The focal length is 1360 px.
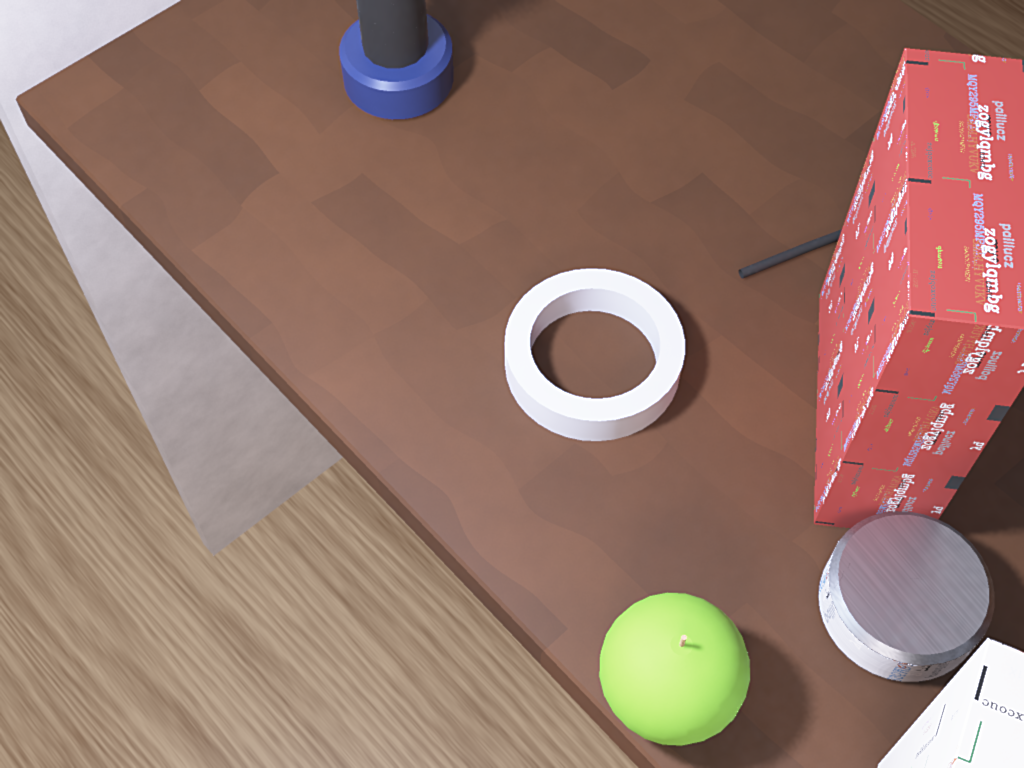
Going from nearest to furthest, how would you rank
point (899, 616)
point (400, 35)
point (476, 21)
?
1. point (899, 616)
2. point (400, 35)
3. point (476, 21)

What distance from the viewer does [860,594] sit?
2.288ft

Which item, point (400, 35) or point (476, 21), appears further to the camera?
point (476, 21)

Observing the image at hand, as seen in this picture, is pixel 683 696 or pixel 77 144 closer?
pixel 683 696

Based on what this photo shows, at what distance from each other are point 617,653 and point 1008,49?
158.9 cm

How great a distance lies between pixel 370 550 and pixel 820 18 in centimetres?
84.8

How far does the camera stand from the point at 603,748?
1450 millimetres

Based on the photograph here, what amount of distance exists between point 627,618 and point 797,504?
0.15 meters

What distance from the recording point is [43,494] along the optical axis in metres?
1.60

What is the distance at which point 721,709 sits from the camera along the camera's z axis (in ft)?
2.13

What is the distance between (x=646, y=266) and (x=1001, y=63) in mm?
260

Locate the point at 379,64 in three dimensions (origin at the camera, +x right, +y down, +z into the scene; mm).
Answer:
(-86, -207, 882)

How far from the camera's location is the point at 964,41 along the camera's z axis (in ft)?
6.47

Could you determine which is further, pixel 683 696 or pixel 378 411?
pixel 378 411

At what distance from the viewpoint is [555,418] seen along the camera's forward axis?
2.529 ft

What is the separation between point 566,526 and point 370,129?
1.027ft

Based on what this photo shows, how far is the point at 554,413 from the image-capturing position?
766 mm

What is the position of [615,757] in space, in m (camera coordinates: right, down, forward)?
(0.110, 0.397, 1.445)

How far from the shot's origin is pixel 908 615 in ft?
2.27

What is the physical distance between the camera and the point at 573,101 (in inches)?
35.97

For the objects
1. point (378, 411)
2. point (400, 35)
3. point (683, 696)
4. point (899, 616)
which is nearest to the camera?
point (683, 696)

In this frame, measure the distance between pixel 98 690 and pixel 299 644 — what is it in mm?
221

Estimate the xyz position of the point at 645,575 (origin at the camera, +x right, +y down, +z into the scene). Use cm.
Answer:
(7.3, 10.4, 74.0)
